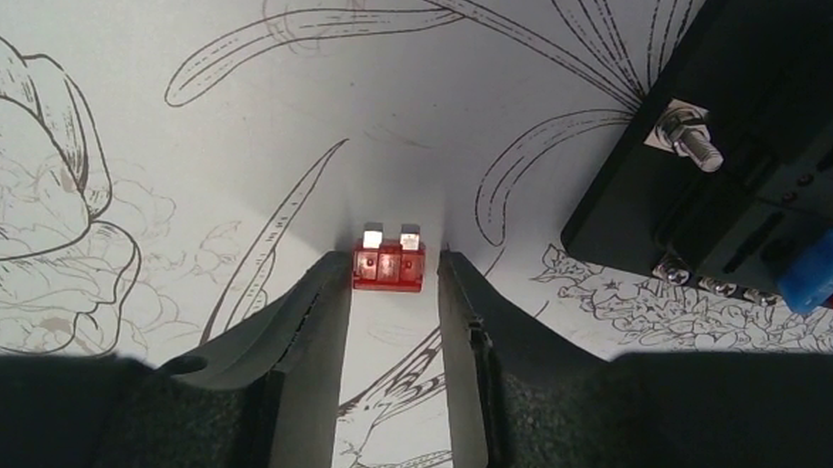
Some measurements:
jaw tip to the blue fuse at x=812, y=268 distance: 10 centimeters
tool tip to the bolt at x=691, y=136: 8 centimeters
